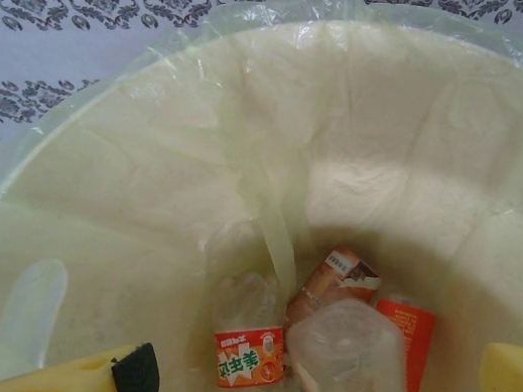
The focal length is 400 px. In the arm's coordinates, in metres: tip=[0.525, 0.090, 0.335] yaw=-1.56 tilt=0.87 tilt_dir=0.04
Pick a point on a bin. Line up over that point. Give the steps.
Bin: pixel (320, 119)
Going straight down, the gripper lands at: (329, 381)
Error right in the image: about 0.000 m
Error up in the image: about 0.126 m
Image right, in the arm's axes = (cos(yaw), sin(yaw)) = (cos(-1.56), sin(-1.56)) = (0.011, -1.000)
Image up, in the arm's axes = (-sin(yaw), cos(yaw)) = (1.000, 0.011)
Move = error right * image right + error up * image up = 0.000 * (0.011, -1.000) + 0.126 * (1.000, 0.011) = (0.126, 0.001) m
New position = tip + move = (0.525, 0.090) + (0.126, 0.001) = (0.651, 0.091) m
Length of the move = sqrt(0.126^2 + 0.001^2) = 0.126 m
Lined up to begin with (within 0.02 m)? 0.126 >= 0.02, so no
